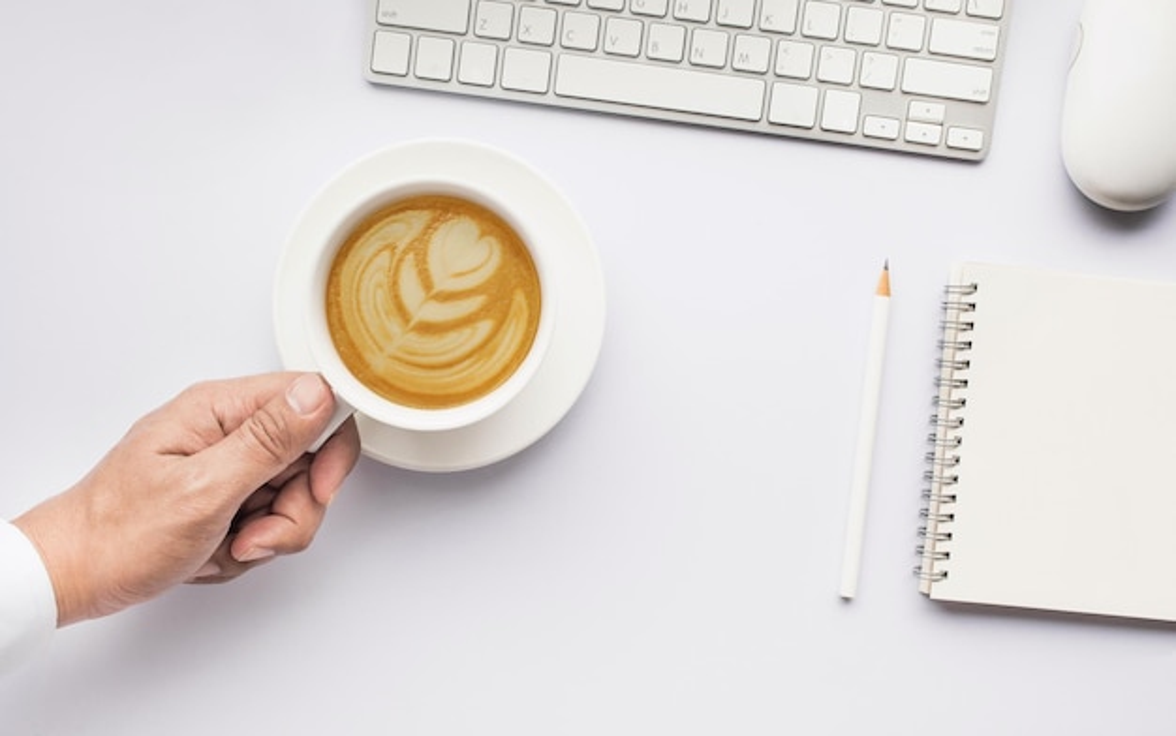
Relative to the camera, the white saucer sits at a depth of 77.3 centimetres.
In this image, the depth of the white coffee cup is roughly 73.3 centimetres.
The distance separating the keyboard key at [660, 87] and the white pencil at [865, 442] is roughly 18.5 centimetres.
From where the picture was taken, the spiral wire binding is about 80.9 centimetres away.
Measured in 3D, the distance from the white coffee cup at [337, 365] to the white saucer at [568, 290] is 10.8 centimetres.
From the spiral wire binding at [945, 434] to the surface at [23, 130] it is 43.8 centimetres.
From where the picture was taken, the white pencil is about 81.0 centimetres away.
